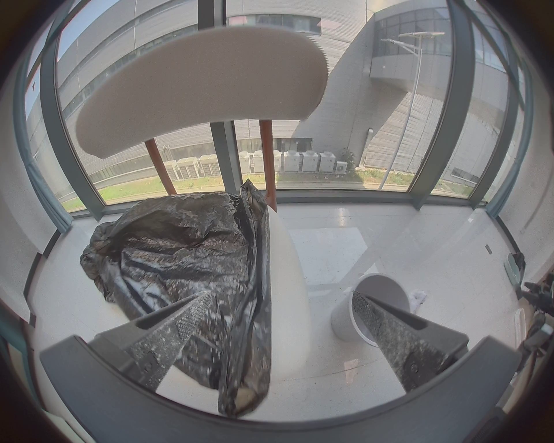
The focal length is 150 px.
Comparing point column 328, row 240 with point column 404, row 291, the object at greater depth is point column 328, row 240.
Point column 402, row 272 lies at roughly 638 mm from the camera.
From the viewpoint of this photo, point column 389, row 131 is 701 mm away.
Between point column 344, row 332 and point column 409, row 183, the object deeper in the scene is point column 409, row 183.
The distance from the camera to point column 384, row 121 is 655 mm.
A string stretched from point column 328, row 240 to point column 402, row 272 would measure 463 mm.
